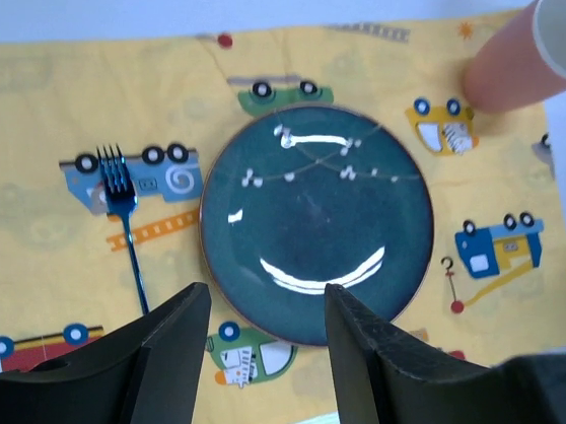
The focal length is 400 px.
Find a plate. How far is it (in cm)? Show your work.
Pixel: (315, 201)
Edges: (207, 262), (424, 182)
Size in pixels = sqrt((424 - 207)^2 + (262 - 182)^2) = 231 px
True size ≈ 21.1 cm
Depth = focal length * true size / size in pixels = 400 * 21.1 / 231 = 36.5 cm
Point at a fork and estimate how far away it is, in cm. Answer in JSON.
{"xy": [116, 175], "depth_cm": 33.4}
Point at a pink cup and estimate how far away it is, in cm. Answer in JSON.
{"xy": [546, 51], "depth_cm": 33.7}
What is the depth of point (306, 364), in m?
0.363
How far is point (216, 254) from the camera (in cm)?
32.7
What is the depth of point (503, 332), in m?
0.409
